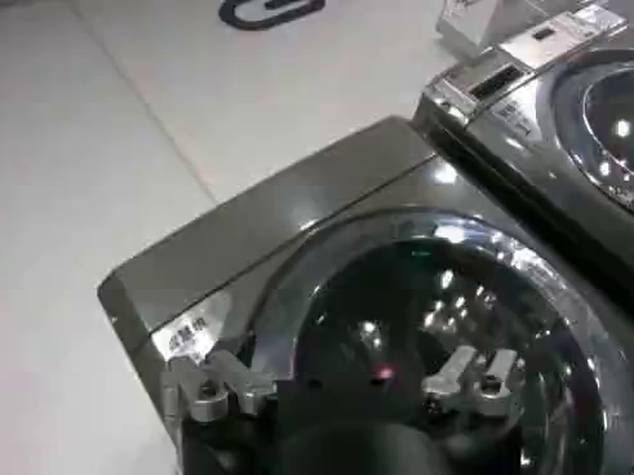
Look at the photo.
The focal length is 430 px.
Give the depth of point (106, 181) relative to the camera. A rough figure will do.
6 ft.
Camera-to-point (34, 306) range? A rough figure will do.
5 ft.
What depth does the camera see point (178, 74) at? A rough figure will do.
7 ft.
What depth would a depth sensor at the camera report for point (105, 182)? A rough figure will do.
6 ft.
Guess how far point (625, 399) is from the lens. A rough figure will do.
2 ft.
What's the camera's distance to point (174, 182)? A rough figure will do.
6 ft.
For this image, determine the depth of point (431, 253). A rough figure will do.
2 ft.
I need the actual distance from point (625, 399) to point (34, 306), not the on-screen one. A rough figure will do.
6 ft.
